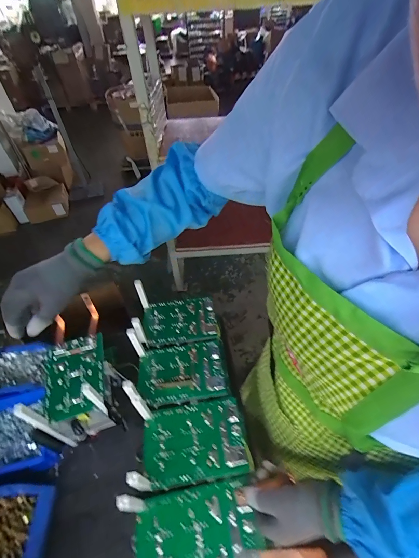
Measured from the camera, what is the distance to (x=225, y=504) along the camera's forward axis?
0.391 meters

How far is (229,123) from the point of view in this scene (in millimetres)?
316

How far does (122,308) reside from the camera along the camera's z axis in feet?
5.170

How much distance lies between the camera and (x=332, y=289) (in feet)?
0.703

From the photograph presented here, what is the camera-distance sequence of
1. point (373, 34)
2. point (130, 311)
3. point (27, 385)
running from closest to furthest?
point (373, 34) → point (27, 385) → point (130, 311)

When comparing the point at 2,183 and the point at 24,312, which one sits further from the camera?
the point at 2,183

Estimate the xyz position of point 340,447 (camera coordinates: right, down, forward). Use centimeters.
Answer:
(18.7, 24.1, 38.4)

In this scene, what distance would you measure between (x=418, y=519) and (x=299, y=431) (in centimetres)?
15.4

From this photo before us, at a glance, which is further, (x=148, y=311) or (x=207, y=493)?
(x=148, y=311)

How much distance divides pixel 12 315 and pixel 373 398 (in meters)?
0.437

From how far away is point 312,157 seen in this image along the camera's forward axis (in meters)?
0.232

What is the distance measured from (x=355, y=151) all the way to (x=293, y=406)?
370 mm

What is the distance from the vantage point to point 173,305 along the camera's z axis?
0.632 metres

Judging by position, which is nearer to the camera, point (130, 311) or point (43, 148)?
point (130, 311)

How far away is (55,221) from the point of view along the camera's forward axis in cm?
249.1

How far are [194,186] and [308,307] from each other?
229mm

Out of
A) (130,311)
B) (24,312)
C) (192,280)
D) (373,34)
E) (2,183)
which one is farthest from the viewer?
(2,183)

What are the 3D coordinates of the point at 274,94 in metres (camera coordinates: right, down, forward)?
(0.059, -0.167, 0.242)

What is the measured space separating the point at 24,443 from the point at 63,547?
7.82 inches

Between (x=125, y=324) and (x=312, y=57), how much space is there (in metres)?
1.605

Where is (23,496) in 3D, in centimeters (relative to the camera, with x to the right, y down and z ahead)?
(-33.0, 38.7, 47.6)

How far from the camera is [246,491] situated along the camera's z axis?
0.392m

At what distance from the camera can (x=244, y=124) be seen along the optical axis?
292mm
